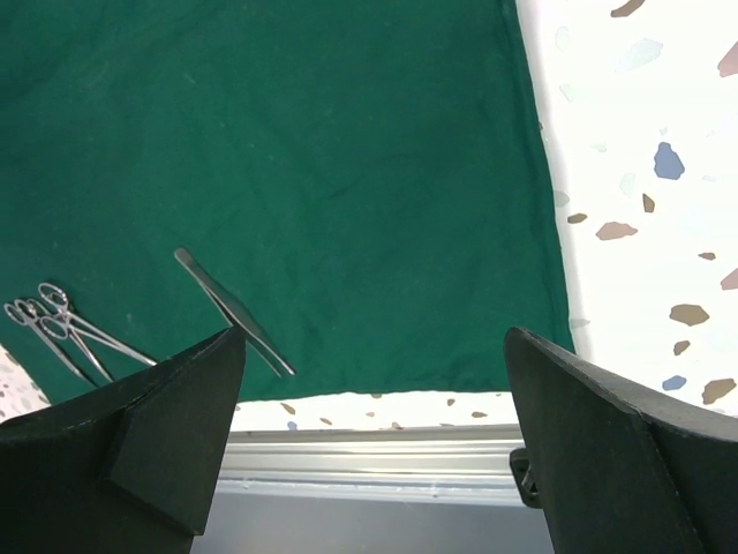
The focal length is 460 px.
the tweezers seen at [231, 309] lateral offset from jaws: Left 12 centimetres.
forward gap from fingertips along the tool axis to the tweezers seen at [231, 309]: 14 centimetres.
